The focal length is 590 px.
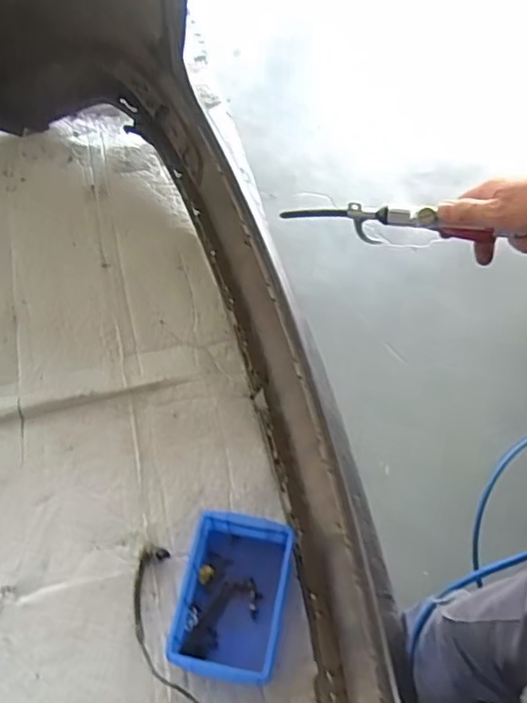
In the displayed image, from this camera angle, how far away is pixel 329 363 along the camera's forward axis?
5.314 feet

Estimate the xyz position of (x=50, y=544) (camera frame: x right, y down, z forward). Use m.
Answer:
(-0.316, 0.286, 0.861)

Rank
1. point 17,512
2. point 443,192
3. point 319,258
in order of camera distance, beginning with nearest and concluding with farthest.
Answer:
point 17,512, point 319,258, point 443,192

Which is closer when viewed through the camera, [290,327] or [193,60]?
[290,327]

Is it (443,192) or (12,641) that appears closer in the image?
(12,641)

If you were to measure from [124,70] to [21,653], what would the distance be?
1143mm

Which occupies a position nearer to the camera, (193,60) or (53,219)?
(53,219)

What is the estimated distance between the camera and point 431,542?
4.537 feet

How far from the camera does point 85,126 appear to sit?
1.416 m

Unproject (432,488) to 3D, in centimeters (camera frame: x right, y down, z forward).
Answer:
(42.0, 34.2, 147.2)

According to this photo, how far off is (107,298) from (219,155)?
0.337 m

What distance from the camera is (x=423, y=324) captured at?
1829mm

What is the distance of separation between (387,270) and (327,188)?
57.2 cm

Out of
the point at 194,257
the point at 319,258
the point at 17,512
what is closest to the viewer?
the point at 17,512

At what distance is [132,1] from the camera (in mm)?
1185

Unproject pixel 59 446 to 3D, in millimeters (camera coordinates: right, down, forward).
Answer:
(-328, 153, 942)

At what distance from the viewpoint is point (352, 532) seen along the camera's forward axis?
673 mm

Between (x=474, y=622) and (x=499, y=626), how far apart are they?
0.061 m

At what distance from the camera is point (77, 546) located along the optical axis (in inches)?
33.83

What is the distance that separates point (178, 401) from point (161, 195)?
520 millimetres

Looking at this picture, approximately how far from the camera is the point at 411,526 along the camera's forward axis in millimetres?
1404

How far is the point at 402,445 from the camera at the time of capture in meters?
1.531

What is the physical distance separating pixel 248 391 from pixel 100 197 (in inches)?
22.98
